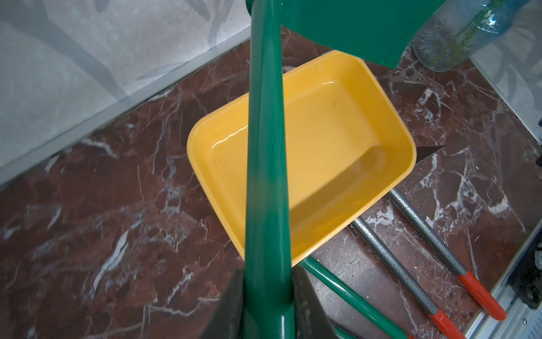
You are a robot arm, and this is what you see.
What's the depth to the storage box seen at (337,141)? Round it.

40 cm

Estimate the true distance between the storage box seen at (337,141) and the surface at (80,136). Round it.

47 cm

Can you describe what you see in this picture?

A green shaft is held upright in front of an empty yellow container on a dark, marble-patterned surface, with several rods lying nearby.

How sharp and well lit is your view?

Dim, with slightly soft focus

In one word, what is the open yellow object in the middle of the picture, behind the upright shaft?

Container

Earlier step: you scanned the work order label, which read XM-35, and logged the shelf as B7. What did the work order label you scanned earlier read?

The work order label read XM-35.

